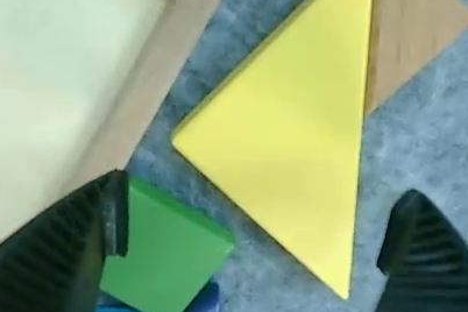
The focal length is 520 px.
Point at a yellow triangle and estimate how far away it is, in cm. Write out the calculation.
Location: (273, 136)
Edges: (199, 107), (362, 120)
Apparent size = sqrt((362 - 199)**2 + (120 - 107)**2) = 164 px
Actual size ~ 4.1 cm
Depth = focal length * actual size / apparent size = 520 * 4.1 / 164 = 13.0 cm
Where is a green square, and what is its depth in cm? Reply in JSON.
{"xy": [179, 247], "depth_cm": 14.5}
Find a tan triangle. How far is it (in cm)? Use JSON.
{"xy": [420, 16], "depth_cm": 12.4}
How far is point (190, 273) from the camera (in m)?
0.148
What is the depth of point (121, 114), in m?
0.133
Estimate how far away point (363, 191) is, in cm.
14.7
